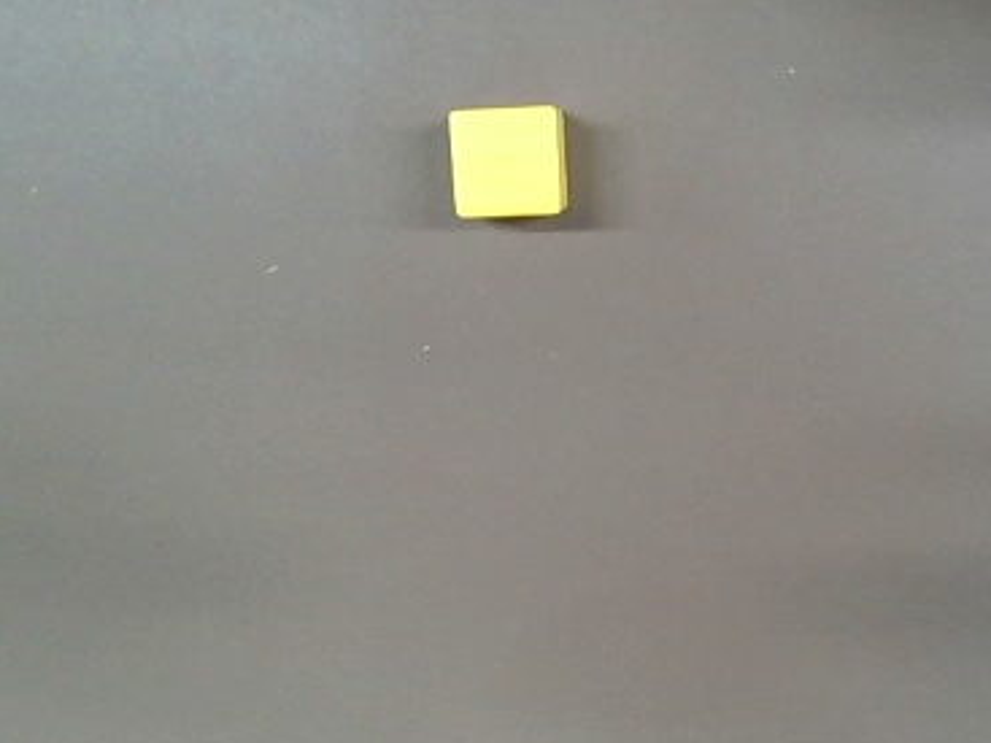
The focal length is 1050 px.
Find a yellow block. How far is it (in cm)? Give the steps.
Position in the image: (509, 149)
Opposite edges: (505, 110), (511, 218)
Span in pixels = √((511 - 505)² + (218 - 110)²) = 108 px
Physical span ≈ 4.9 cm
Distance from the camera = focal length × physical span / span in pixels = 1050 × 4.9 / 108 = 47.6 cm
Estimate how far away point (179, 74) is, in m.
0.53
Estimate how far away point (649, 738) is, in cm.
60.1
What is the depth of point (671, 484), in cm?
56.6
